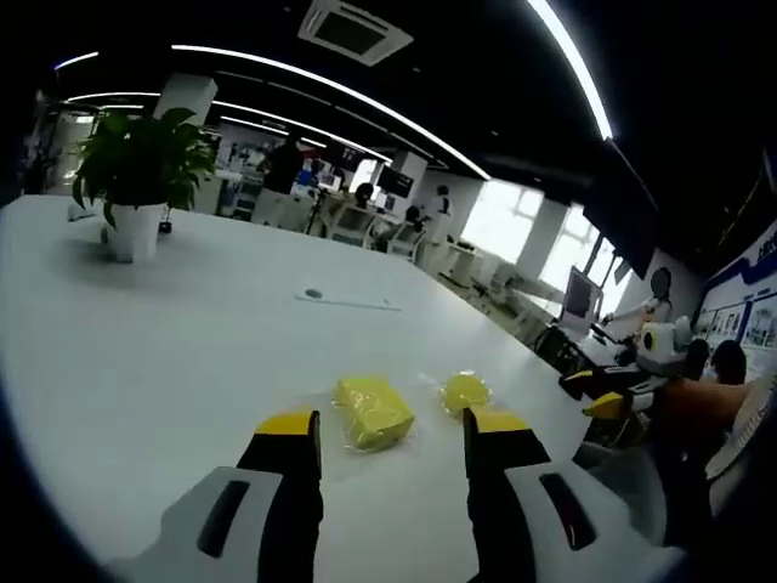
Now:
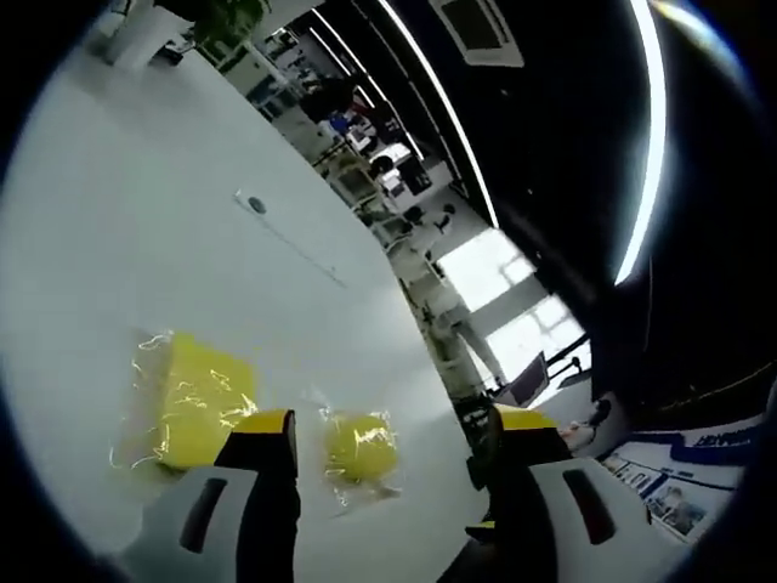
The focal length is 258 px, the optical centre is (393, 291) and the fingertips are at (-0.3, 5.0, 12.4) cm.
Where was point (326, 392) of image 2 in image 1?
[429, 374]
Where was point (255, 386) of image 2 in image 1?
[389, 382]
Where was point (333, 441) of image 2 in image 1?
[444, 402]
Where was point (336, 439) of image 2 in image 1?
[446, 400]
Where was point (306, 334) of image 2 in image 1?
[397, 350]
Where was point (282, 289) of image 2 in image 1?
[366, 333]
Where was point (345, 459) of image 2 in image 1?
[457, 406]
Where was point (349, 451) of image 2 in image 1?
[457, 403]
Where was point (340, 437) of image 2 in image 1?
[448, 398]
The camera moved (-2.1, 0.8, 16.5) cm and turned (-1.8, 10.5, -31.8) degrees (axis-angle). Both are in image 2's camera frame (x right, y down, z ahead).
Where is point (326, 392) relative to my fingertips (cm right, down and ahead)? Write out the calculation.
Match in image 1: (429, 374)
Lens distortion: small
Without the rotation = (429, 374) rotated by (1.8, -10.5, 31.8) degrees = (337, 360)
Shift in y = 360 − 392 = -32 px
Pixels from centre = 360 − 291 = 69 px
Depth = (focal length × move down − pixels from centre × move ahead) ÷ shift = (258 × 0.8 − 69 × 16.5) ÷ (-32) = (206.4 − 1138.5) ÷ (-32) = -932.1 ÷ (-32) = 29.1 cm
Right of the camera ≈ -8.2 cm
Down from the camera ≈ 12.4 cm
From the fingertips = (right, down, depth) − fingertips = (-8.2, 12.4, 29.1) − (-0.3, 5.0, 12.4) = (-7.9, 7.4, 16.7) cm
Is that point where the fingertips would close? no
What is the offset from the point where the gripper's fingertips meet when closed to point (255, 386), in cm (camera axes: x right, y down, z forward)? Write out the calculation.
Match in image 1: (389, 382)
Lens distortion: too large to triangulate
Depth ≈ 16.1 cm
Right of the camera ≈ -10.1 cm
Down from the camera ≈ 7.0 cm
From the fingertips = (right, down, depth) − fingertips = (-10.1, 7.0, 16.1) − (-0.3, 5.0, 12.4) = (-9.8, 2.0, 3.7) cm
Is that point where the fingertips would close? no
